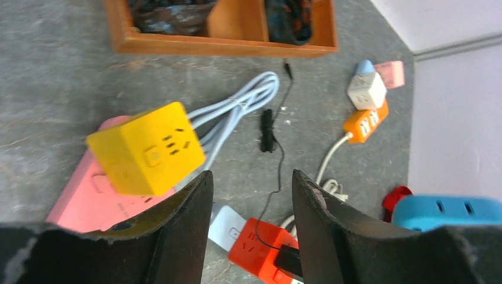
In a pixel editor, which arrow, right or left, would you hold to drag a marker placed on the yellow cube at x=147, y=151 over to the blue adapter block at x=424, y=212?
a. right
b. left
a. right
Would the yellow cube at x=147, y=151 get closer to the centre if the camera's view shifted left?
a. no
b. yes
b. yes
